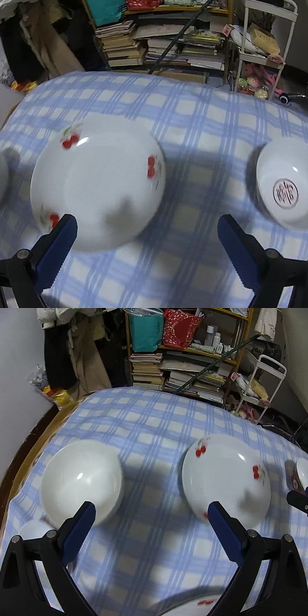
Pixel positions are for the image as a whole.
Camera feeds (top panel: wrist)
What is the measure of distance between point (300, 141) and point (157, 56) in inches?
34.60

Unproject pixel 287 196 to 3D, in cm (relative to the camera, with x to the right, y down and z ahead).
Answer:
(17.5, 5.1, 18.2)

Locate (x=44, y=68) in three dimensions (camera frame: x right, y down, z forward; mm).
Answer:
(-635, -516, 831)

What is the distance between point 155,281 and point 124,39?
3.207ft

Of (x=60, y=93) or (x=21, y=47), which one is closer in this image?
(x=60, y=93)

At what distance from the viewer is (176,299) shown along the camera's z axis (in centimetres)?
15.0

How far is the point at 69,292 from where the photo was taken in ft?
0.535

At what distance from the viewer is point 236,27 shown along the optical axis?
22.02 inches

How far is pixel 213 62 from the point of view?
0.820 m

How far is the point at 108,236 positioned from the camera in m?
0.196

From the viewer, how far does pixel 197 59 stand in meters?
0.840

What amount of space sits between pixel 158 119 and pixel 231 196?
151 mm

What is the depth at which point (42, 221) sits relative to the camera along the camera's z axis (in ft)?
0.624

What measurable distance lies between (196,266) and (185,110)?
22.1 cm

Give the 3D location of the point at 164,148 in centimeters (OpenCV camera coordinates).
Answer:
(1.4, -0.8, 24.4)

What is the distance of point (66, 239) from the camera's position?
8.3 cm

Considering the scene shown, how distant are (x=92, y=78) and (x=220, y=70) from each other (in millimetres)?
703

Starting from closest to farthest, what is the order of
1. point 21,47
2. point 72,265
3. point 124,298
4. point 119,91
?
point 124,298
point 72,265
point 119,91
point 21,47

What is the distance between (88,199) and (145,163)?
3.49 inches

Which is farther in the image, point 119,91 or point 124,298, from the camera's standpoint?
point 119,91

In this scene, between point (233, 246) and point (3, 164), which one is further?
point (3, 164)

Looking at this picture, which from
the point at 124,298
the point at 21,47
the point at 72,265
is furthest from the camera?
the point at 21,47

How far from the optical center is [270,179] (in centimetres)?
19.8
